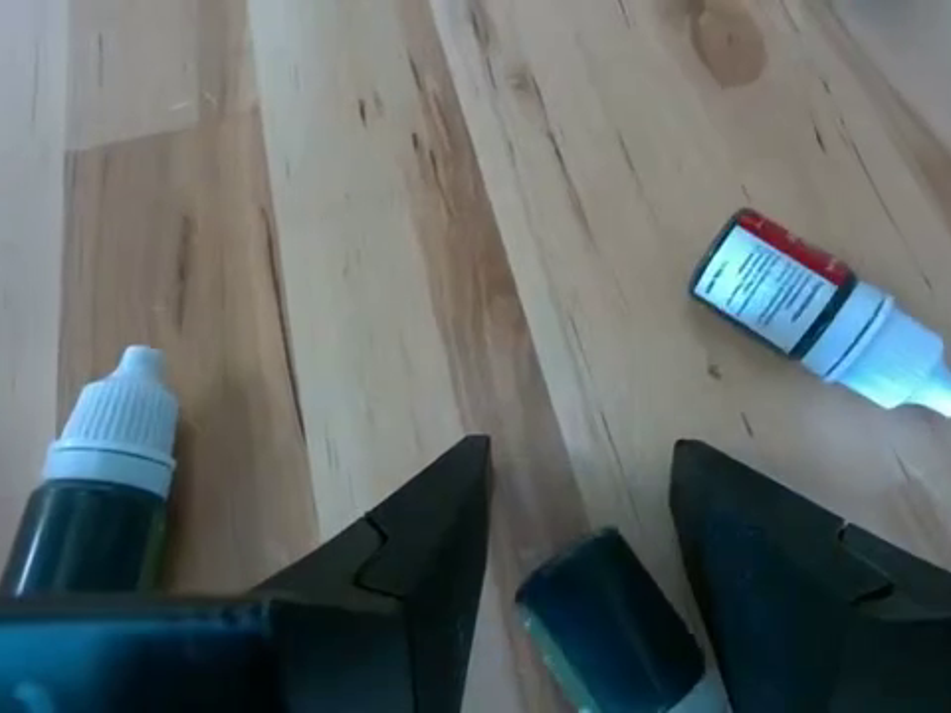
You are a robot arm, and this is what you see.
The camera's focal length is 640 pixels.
can u tell if the red-labelled bottle seen at (819,315) is left or right of gripper -> Right.
For the fingers to point straight at the dark bottle seen at (589,607), how much horizontal and vertical travel is needed? -> 0.3 cm to the left, then 0.5 cm down.
Right or left: which way to slide the gripper toward the green bottle seen at (86,494)? -> Left.
How much do I need to move up or down, in my own frame, to center the gripper on the red-labelled bottle seen at (819,315)? -> 2.9 cm up.
